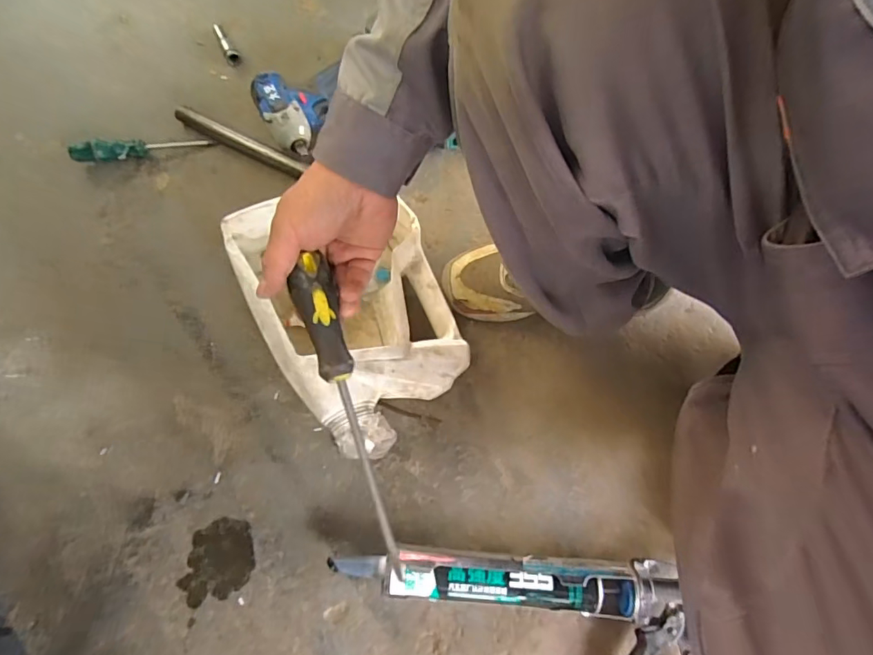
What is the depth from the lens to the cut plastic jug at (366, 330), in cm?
57.3
